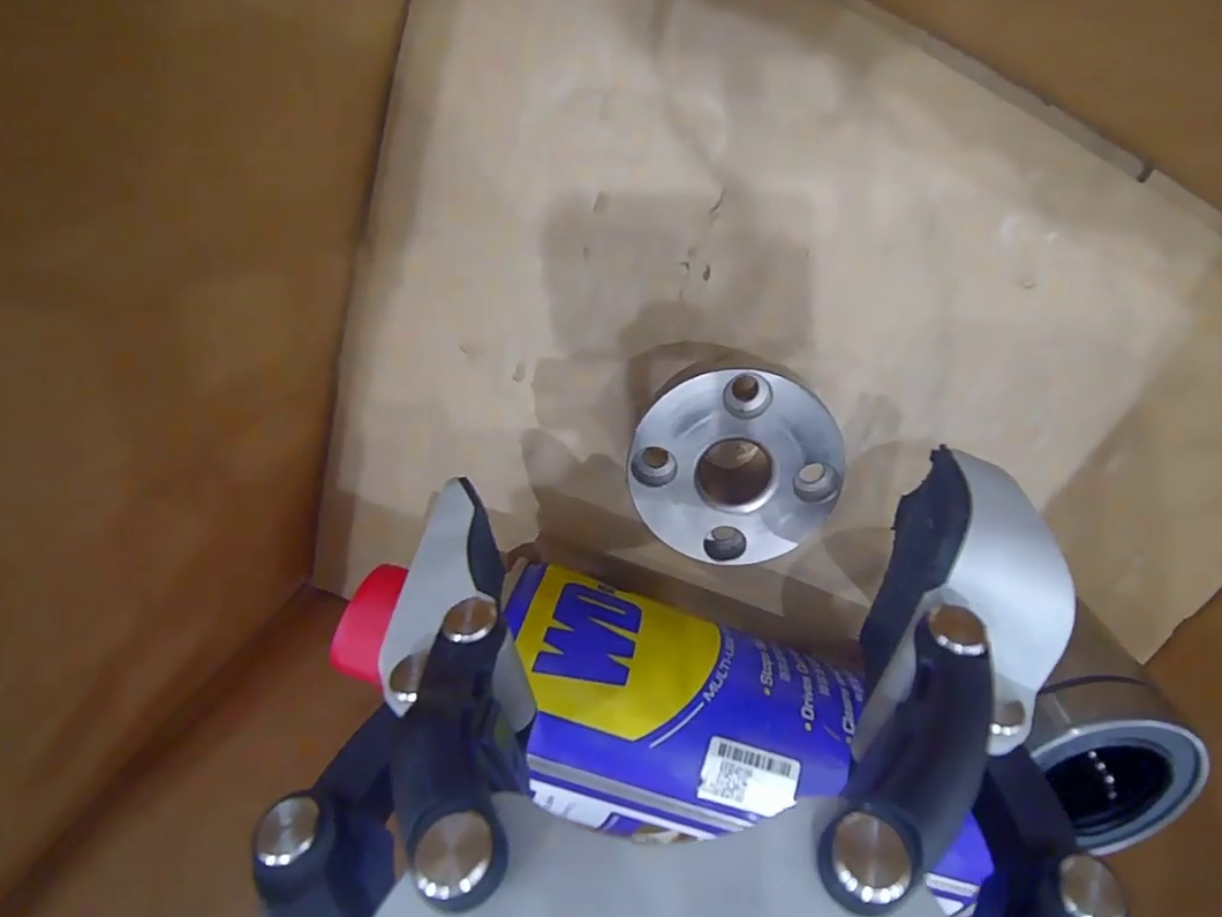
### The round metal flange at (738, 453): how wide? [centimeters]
5.6

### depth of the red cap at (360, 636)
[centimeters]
14.2

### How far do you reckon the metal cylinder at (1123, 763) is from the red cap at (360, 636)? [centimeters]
19.3

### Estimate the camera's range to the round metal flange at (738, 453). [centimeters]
15.0

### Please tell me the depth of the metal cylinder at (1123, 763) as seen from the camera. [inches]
4.8

